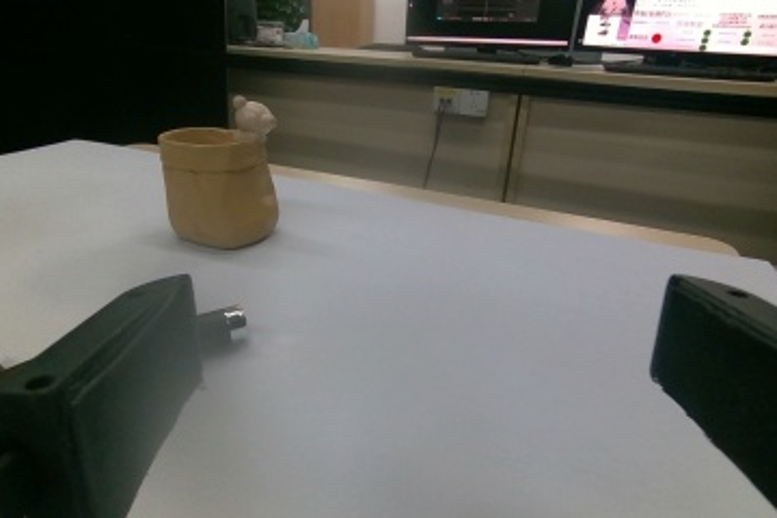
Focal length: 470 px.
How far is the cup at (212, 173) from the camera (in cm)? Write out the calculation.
Real size ≈ 7.5 cm
Edge pixels: (164, 176), (270, 170)
Apparent size = sqrt((270 - 164)^2 + (176 - 170)^2) = 106 px
Distance from the camera = focal length * real size / apparent size = 470 * 7.5 / 106 = 33.3 cm
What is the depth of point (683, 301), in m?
0.082
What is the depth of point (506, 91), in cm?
140.0
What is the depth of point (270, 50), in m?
1.623
